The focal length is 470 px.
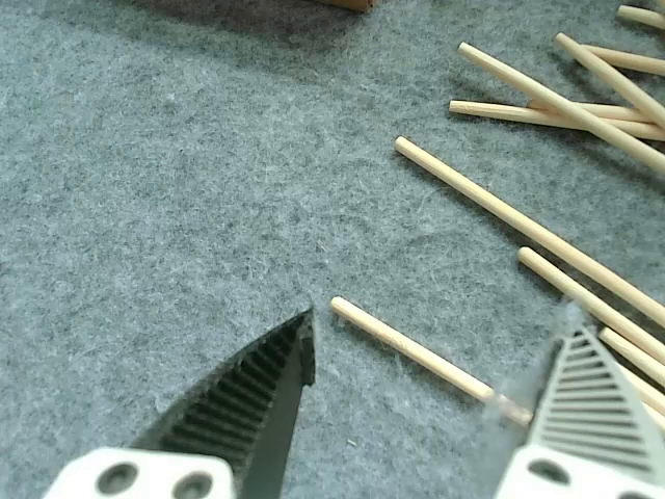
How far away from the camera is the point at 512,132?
0.190 metres

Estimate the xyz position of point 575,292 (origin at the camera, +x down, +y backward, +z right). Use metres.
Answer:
(0.015, -0.165, 0.085)

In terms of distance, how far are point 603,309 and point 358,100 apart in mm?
125

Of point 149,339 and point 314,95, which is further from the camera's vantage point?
point 314,95

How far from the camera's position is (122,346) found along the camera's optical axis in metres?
0.184

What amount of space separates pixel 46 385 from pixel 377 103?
0.576 ft

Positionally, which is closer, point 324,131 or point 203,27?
point 324,131

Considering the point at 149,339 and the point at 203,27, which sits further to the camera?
the point at 203,27

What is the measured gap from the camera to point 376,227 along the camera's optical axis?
7.30 inches

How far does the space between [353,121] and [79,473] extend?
16.4cm

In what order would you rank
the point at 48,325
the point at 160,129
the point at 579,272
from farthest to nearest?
the point at 160,129 > the point at 48,325 > the point at 579,272

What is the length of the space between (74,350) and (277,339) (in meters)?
0.113

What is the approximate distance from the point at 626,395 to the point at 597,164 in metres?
0.123

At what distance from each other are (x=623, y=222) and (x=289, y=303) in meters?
0.128

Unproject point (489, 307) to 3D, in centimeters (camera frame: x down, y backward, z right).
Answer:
(2.1, -17.1, 5.7)

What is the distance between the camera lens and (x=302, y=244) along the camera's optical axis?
0.614 ft

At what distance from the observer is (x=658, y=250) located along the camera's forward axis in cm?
17.0

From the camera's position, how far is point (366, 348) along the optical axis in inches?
6.78

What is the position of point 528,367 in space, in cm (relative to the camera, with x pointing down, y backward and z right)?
(4.1, -16.4, 6.8)

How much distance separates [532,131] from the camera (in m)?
0.189

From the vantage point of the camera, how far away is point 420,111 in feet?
0.650

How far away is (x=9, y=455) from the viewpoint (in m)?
0.176

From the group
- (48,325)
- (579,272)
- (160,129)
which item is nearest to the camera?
(579,272)
